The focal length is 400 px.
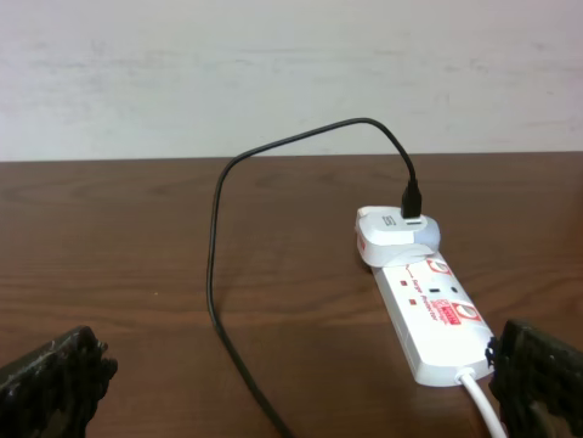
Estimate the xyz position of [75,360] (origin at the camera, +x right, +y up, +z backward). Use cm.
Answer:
(-4.6, -3.0, -8.4)

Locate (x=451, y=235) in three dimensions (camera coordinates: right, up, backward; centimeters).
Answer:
(17.2, -1.8, -42.4)

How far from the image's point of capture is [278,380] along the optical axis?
0.896 ft

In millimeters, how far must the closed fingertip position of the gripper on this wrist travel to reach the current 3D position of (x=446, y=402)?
211

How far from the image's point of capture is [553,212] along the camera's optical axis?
18.43 inches

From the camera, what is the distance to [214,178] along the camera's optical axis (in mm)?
543

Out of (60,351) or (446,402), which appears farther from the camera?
(446,402)

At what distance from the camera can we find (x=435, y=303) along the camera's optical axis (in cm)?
30.3

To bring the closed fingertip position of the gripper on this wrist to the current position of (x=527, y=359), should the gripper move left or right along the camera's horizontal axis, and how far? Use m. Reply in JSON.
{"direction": "right", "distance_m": 0.051}

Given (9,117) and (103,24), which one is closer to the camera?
(103,24)

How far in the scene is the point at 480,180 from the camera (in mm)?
533

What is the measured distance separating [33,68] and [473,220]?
23.40 inches

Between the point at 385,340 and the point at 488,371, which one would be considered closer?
the point at 488,371

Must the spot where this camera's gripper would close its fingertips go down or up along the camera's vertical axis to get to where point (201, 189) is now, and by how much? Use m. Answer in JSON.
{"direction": "up", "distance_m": 0.073}

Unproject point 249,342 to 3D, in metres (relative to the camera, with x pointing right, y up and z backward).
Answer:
(-0.032, -0.094, -0.302)

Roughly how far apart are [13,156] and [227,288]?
454 millimetres

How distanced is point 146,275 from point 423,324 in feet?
0.812

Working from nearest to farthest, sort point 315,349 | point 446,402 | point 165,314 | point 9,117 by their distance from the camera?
point 446,402
point 315,349
point 165,314
point 9,117

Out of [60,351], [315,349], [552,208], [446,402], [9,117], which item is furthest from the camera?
[9,117]

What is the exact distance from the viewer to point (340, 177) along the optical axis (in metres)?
0.541

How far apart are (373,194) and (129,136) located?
36.4 cm

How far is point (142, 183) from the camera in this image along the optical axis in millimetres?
535

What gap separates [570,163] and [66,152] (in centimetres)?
75.7

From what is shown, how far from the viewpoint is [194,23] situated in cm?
50.8

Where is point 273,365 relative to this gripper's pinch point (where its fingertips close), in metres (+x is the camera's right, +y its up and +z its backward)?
(-0.012, -0.071, -0.188)

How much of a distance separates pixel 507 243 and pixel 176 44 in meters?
0.470

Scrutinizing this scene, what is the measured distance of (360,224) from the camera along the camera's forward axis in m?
0.359
